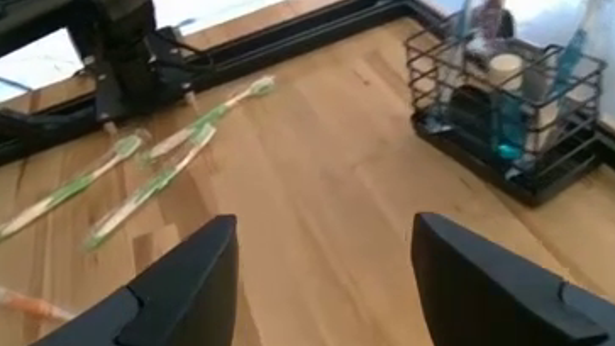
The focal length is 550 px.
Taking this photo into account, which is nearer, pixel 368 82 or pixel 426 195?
pixel 426 195

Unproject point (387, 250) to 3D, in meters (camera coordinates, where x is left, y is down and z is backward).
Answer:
(-0.064, 0.062, -0.456)

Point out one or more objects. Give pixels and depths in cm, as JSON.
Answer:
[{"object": "toothbrushing station", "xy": [509, 114], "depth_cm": 44.7}]

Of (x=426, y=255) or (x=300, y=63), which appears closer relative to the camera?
(x=426, y=255)

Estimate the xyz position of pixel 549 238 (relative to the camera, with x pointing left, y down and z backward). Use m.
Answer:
(-0.185, 0.049, -0.431)

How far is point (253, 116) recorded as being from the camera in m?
0.64

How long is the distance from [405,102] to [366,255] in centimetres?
21.1

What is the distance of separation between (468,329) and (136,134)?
62.6 cm

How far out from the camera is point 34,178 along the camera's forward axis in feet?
2.10

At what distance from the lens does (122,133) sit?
0.67 m

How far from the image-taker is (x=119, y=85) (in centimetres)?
69.4

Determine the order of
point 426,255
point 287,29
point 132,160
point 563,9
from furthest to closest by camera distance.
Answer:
point 563,9 → point 287,29 → point 132,160 → point 426,255

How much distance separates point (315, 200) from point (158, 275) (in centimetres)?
43.9

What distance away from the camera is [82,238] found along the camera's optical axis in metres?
0.54

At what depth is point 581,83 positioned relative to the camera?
0.41 metres

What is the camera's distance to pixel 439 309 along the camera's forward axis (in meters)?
0.10

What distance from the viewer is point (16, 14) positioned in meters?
0.92

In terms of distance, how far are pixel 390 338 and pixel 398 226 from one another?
0.11 metres
